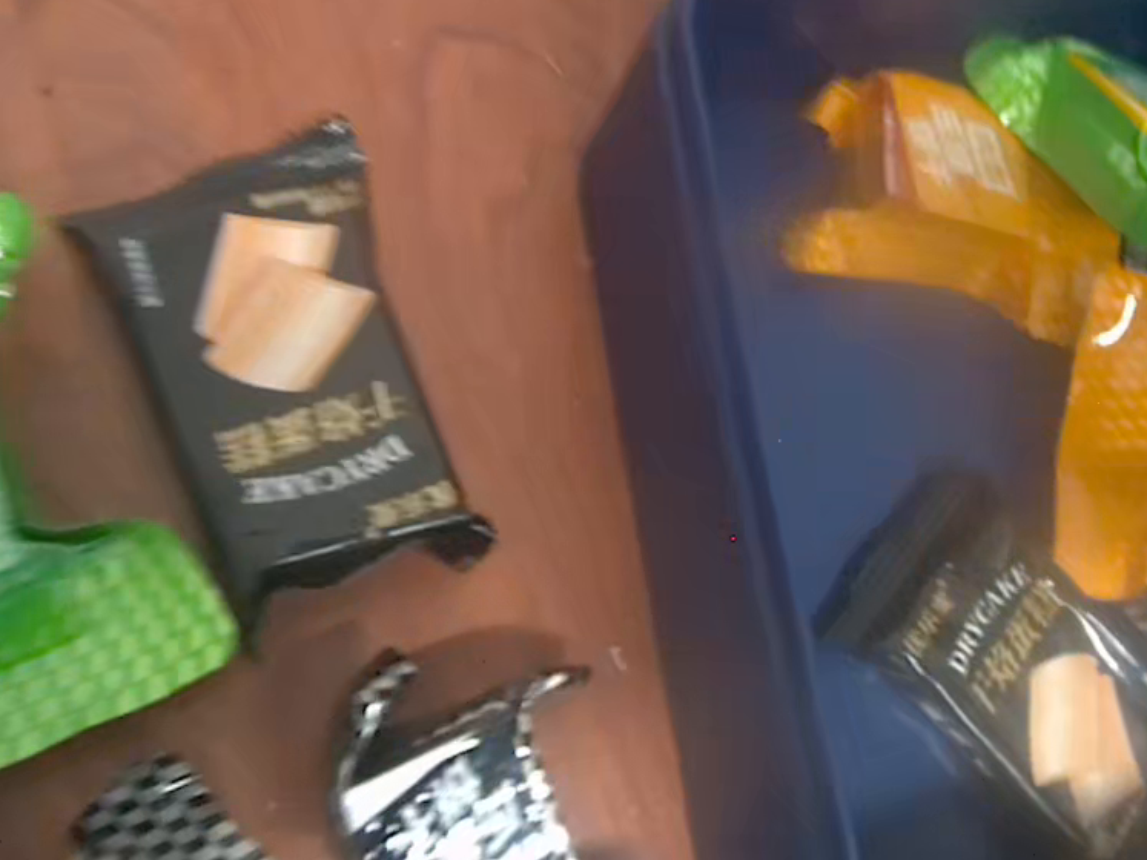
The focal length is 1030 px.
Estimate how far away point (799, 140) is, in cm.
24.7
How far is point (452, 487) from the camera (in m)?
0.184
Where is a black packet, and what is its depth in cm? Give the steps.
Pixel: (294, 409)
Opposite edges: (208, 171), (359, 569)
Size in the image = √((359 − 208)² + (569 − 171)²) = 426 px
True size ≈ 7.4 cm
Depth = focal length × true size ÷ size in the image = 1030 × 7.4 ÷ 426 = 17.9 cm
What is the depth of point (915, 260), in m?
0.243
